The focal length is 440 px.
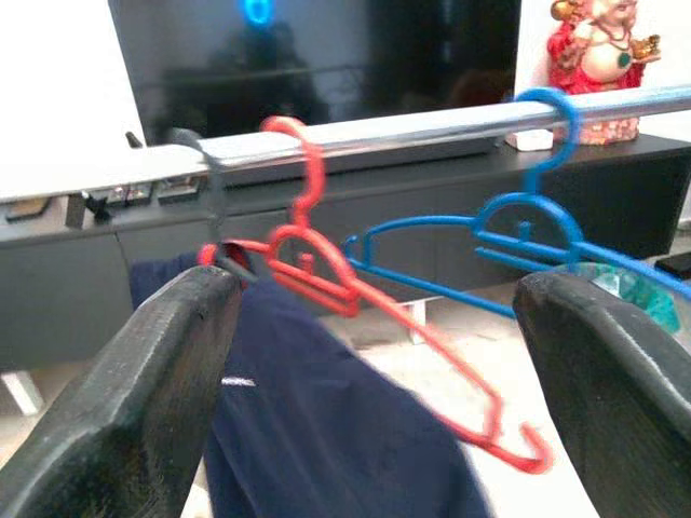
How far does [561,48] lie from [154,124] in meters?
1.034

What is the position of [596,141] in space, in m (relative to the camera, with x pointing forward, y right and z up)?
(1.198, 0.671, 0.316)

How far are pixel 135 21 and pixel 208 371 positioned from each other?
1069 millimetres

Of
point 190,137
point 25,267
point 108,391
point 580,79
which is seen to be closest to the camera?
point 108,391

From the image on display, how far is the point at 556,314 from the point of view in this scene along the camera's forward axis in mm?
83

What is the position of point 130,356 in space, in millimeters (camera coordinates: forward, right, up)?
(63, -32, -14)

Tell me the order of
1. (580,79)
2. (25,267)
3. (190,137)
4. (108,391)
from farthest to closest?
(580,79)
(25,267)
(190,137)
(108,391)

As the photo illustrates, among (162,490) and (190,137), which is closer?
(162,490)

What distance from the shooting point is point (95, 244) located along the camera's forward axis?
877 mm

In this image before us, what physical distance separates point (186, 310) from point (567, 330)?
67 mm

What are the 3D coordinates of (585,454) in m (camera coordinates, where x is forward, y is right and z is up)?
(0.076, 0.041, -0.034)

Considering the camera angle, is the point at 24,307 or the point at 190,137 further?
the point at 24,307

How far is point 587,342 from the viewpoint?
0.074 m

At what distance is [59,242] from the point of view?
2.839 feet

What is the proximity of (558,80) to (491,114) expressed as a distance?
3.504ft

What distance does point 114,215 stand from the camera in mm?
924

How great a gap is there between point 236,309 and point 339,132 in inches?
8.23

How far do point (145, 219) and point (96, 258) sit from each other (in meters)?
0.122

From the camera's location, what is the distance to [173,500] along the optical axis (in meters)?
0.070

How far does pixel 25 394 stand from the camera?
40.73 inches

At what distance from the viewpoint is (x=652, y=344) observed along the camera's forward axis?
65 mm

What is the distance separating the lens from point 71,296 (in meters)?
0.897

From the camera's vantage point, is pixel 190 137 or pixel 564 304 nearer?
pixel 564 304
